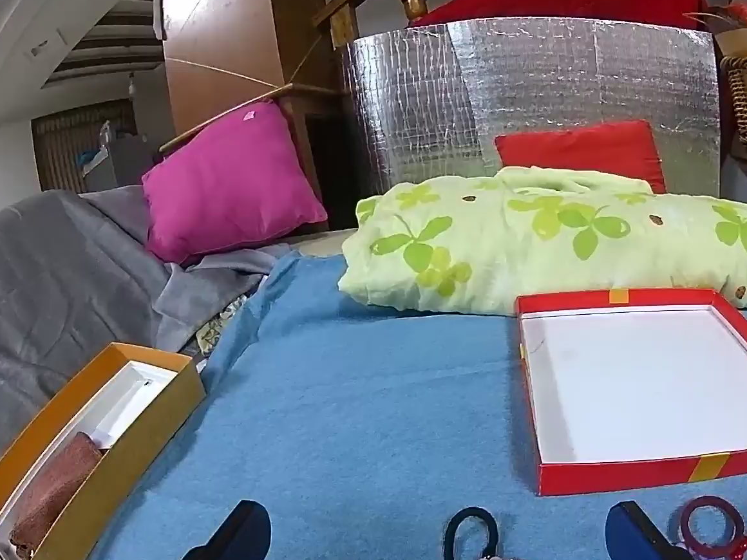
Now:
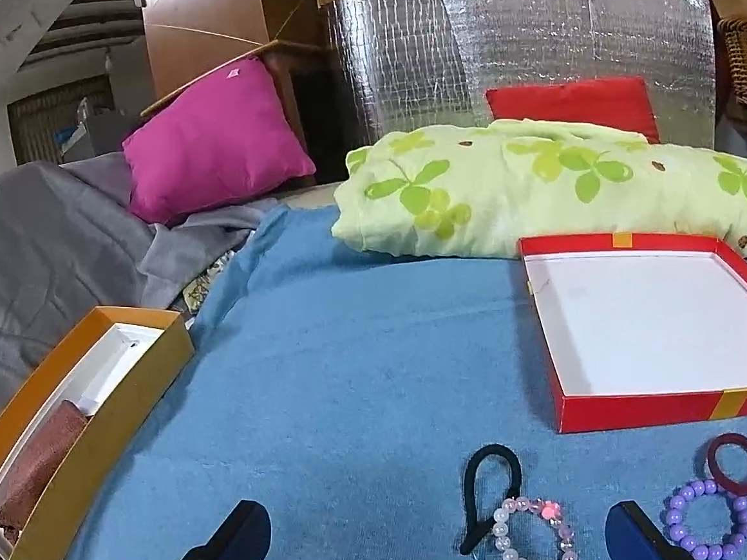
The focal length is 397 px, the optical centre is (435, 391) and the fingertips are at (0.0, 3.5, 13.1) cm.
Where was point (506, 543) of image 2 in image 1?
out of view
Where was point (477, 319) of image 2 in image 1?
[471, 381]
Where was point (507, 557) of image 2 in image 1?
out of view
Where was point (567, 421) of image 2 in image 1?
[546, 486]
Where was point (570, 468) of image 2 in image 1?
[545, 531]
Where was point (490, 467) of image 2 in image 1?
[470, 527]
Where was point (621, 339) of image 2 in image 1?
[608, 402]
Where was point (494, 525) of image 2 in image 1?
out of view
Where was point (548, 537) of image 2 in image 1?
out of view
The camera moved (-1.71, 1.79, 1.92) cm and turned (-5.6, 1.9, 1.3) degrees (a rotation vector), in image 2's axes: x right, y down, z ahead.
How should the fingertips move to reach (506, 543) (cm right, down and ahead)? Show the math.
In image 1: out of view, so can't triangulate
Depth ≈ 19.1 cm
Right of the camera ≈ 3.7 cm
Down from the camera ≈ 7.8 cm
Offset = (right, down, depth) - fingertips = (3.7, 7.8, 19.1) - (0.0, 3.5, 13.1) = (3.7, 4.3, 6.0) cm
Would closing now pinch that exact spot? no
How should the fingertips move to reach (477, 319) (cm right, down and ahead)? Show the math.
In image 1: (471, 381)
Lens distortion: small
With the camera's turn undone = (471, 381) rotated by (5.6, -1.9, -1.3) degrees = (457, 341)
Shift in y = 341 - 319 = 22 px
Pixels from centre = 341 - 391 = -50 px
Depth = (focal length · move down - pixels from centre · move ahead) / shift = (397 · 1.79 - (-50) · 1.92) / 22 = (710.63 - (-96)) / 22 = 806.63 / 22 = 36.7 cm
Right of the camera = (x - centre x) · depth / focal length = (477 - 435) · 36.7 / 397 = 3.9 cm
Down from the camera = (y - centre y) · depth / focal length = (319 - 391) · 36.7 / 397 = -6.7 cm
Offset = (right, down, depth) - fingertips = (3.9, -6.7, 36.7) - (0.0, 3.5, 13.1) = (3.9, -10.2, 23.6) cm
Would closing now pinch that exact spot? no
